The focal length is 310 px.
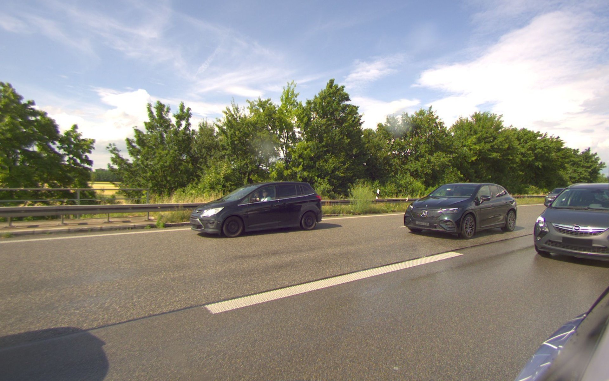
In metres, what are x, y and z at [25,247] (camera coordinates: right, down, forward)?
(-6.49, 1.37, 7.44)

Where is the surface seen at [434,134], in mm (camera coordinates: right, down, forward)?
(13021, -4896, 30702)

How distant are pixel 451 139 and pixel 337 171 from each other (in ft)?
56.1

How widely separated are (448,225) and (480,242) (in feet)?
3.02

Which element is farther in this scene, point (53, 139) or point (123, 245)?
point (53, 139)

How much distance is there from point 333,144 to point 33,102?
57.2 ft

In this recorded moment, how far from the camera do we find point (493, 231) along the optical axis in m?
10.7

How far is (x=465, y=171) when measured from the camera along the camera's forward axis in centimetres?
3521

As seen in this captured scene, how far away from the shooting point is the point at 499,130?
3586cm

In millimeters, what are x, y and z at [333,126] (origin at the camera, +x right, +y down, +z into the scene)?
(2392, -4242, 22893)

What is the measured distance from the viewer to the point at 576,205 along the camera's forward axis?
6.80 metres

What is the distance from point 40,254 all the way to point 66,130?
16400 millimetres

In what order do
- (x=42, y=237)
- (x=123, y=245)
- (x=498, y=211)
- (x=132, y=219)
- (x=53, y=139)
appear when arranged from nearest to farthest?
(x=123, y=245) → (x=42, y=237) → (x=498, y=211) → (x=132, y=219) → (x=53, y=139)

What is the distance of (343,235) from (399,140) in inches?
936

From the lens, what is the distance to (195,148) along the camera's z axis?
1973 cm

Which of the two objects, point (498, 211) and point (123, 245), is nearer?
point (123, 245)

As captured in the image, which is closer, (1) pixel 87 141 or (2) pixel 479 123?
(1) pixel 87 141

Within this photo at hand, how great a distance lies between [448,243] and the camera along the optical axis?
26.9 feet

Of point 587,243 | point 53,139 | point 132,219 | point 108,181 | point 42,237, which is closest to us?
point 587,243

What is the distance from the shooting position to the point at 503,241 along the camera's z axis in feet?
28.7

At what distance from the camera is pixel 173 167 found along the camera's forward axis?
22.6 m

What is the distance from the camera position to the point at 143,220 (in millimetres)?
12005

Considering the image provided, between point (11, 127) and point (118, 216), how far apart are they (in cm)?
745
